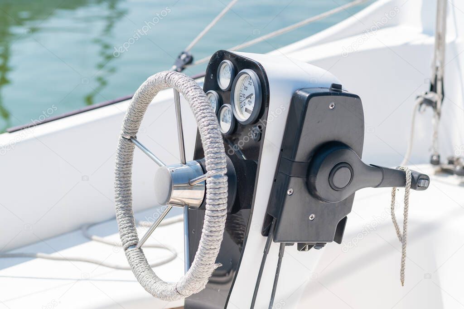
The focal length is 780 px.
Input: Give me the range from the camera to the boat steering wheel. (Unit: feet) Digits only.
Output: 3.7
Input: Estimate how far the rope loop at x=405, y=215 lies from the spot at x=357, y=216 in the physical scene. (Unit: feet) Digits only.
Output: 1.2
Input: For this image, determine the depth of the black console housing. (Unit: feet) Digits only.
Output: 3.8
Input: How far away from the viewer does the rope loop at x=405, y=215 sit in feet? Digits only.
Output: 4.4
Input: So how far away from us is the spot at x=357, y=216 in this picture in feet? Digits only.
Output: 5.6
Input: Find which of the black throttle lever and the spot at x=16, y=216 lies farther from the camera.
Output: spot at x=16, y=216
Input: If I'm looking through this camera, how far away is the spot at x=17, y=184 in feet? Digits only.
Output: 5.5
Input: For this image, is the spot at x=264, y=166 less than 8 ft away from the camera?
Output: yes
